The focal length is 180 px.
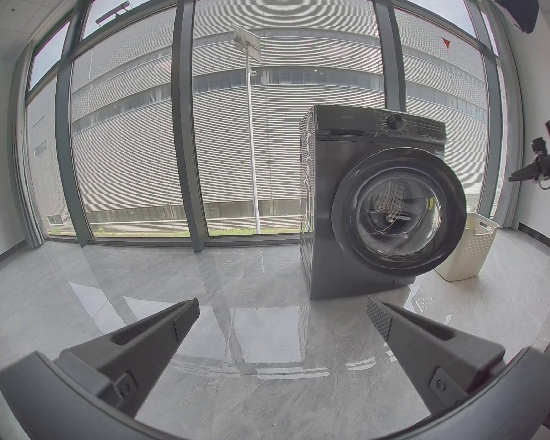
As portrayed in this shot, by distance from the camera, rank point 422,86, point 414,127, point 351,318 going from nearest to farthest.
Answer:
point 414,127 → point 351,318 → point 422,86

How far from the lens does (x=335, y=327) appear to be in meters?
0.670

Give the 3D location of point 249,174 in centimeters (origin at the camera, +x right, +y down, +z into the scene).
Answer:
(-18.7, -32.4, 125.1)

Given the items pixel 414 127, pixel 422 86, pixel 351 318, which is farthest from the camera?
pixel 422 86

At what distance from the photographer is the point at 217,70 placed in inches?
37.91

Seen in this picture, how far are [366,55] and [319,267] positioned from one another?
1486 millimetres

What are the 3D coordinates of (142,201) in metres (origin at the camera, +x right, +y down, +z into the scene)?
(-1.133, -0.149, 1.317)

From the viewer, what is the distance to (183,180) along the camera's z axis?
3.595ft

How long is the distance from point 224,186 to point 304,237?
0.722 meters

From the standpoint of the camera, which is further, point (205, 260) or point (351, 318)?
point (205, 260)

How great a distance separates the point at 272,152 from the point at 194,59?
0.906 metres

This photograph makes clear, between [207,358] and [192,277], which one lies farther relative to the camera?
[192,277]

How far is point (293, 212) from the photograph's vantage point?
4.469 feet

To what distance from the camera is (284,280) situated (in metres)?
0.987

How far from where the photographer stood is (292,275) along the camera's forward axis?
3.357 feet

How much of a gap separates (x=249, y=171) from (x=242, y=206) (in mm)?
265

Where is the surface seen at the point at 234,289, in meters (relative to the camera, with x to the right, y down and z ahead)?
(-0.217, 0.379, 0.928)

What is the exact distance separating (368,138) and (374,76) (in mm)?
968

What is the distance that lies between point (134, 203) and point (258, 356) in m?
1.526

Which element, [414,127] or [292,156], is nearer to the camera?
[414,127]

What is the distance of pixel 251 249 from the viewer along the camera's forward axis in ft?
4.375

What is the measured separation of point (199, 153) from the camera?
3.892ft

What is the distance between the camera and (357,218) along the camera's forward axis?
24.83 inches
